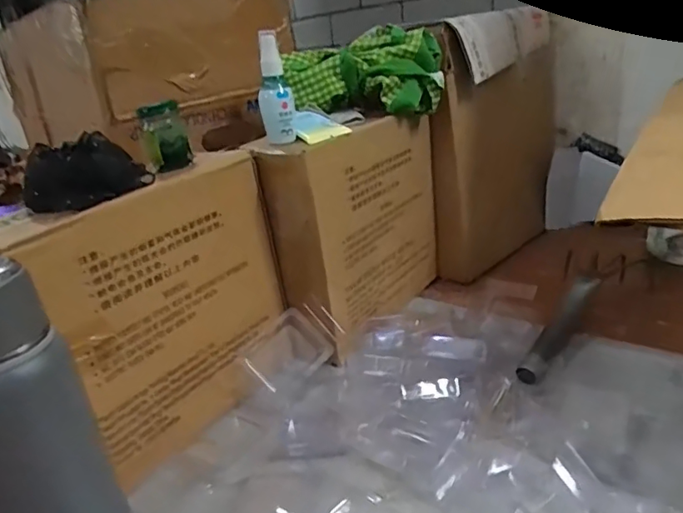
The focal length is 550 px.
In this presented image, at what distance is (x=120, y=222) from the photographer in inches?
19.48

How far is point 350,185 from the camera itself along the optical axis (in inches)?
25.65

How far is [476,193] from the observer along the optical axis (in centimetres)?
83.8

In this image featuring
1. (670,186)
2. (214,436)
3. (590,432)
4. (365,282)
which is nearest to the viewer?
(670,186)

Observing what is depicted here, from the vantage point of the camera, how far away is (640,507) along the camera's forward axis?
438mm

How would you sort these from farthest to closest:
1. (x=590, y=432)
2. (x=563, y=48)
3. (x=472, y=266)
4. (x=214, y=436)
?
(x=563, y=48)
(x=472, y=266)
(x=214, y=436)
(x=590, y=432)

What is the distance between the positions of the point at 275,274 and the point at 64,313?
10.04 inches

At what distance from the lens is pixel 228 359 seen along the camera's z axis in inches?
24.56

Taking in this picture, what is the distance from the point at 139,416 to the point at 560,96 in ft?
2.930

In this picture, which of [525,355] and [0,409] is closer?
[0,409]

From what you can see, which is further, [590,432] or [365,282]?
[365,282]

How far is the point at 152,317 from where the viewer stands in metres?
0.531

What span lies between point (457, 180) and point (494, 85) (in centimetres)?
15.3

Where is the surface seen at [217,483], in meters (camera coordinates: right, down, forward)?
(-0.121, 0.221, 0.534)

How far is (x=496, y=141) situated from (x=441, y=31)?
7.53 inches

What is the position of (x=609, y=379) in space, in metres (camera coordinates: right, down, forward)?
(0.286, 0.131, 0.586)

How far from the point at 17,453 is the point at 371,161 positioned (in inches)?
18.59

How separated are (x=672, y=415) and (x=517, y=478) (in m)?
0.184

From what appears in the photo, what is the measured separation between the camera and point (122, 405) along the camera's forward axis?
51.4 cm

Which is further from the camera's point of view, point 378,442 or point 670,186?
point 378,442

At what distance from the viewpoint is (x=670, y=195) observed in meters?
0.457

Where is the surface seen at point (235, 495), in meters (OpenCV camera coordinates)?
(-0.099, 0.224, 0.513)

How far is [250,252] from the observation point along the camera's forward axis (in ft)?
2.048
